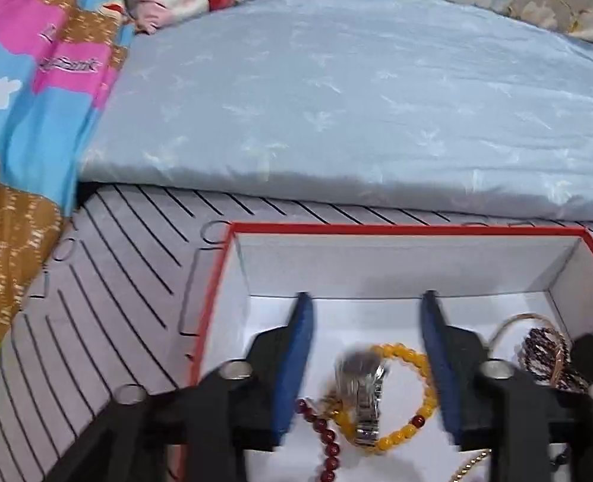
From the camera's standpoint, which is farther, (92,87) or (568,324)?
(92,87)

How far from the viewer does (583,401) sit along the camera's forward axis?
0.056 metres

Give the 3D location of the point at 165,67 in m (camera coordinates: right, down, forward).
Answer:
(-0.198, -0.238, 0.458)

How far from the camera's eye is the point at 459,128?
0.337 meters

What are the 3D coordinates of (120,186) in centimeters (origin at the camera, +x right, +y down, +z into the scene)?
(-17.4, -4.7, 32.4)

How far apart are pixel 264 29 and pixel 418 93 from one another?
1.176ft

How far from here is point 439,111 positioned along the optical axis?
363mm

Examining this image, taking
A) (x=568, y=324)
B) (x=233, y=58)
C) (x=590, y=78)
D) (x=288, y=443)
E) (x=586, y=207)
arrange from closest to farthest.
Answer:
(x=288, y=443)
(x=568, y=324)
(x=586, y=207)
(x=233, y=58)
(x=590, y=78)

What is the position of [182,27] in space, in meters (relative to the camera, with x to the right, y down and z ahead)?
(-0.252, -0.421, 0.630)

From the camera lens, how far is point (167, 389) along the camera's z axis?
19.2 centimetres

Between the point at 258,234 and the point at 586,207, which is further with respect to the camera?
the point at 586,207

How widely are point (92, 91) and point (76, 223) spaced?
0.168m

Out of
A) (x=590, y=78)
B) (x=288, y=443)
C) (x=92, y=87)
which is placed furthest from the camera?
(x=590, y=78)

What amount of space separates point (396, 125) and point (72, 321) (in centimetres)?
33.1

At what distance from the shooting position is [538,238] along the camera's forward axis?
0.625 ft

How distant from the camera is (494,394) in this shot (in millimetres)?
66

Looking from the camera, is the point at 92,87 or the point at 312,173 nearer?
the point at 312,173

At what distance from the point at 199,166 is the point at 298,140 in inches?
3.52

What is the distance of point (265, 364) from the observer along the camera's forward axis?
0.275 feet

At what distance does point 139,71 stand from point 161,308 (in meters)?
0.382

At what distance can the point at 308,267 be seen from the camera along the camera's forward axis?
21.6 cm

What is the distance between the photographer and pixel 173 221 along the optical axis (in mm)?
292

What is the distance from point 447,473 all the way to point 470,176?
22.9 centimetres
